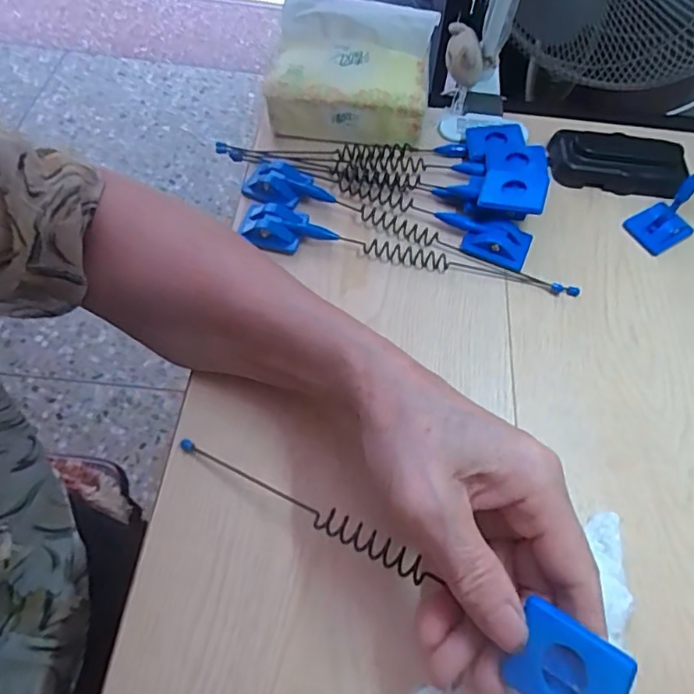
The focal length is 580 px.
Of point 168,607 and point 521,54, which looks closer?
point 168,607

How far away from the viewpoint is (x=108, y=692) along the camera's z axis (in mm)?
296

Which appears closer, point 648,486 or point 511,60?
point 648,486

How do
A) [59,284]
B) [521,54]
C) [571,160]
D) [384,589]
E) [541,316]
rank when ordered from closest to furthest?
[384,589] → [59,284] → [541,316] → [571,160] → [521,54]

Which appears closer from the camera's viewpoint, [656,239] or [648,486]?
[648,486]

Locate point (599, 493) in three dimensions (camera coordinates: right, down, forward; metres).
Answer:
(0.142, 0.080, 0.325)

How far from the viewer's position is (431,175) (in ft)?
1.396

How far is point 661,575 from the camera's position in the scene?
12.00 inches

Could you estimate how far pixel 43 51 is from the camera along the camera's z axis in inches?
61.89

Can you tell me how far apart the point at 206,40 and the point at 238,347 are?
156.6 centimetres

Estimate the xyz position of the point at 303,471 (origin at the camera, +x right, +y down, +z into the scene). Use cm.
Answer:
(-2.2, 6.7, 33.7)

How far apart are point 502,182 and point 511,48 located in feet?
1.424

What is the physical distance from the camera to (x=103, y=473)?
0.630 meters

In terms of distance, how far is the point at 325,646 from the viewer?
11.65 inches

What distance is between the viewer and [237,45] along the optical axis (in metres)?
1.568

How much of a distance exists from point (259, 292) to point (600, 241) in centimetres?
26.0

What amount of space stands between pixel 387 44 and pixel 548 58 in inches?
16.03

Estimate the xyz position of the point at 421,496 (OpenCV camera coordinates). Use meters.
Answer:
(0.031, 0.058, 0.241)

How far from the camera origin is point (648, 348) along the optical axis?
37.0 centimetres

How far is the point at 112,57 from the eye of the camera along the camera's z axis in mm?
1504

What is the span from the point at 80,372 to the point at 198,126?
26.96 inches

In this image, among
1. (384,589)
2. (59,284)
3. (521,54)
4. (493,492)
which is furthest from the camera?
(521,54)

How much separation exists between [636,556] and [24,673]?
355 millimetres
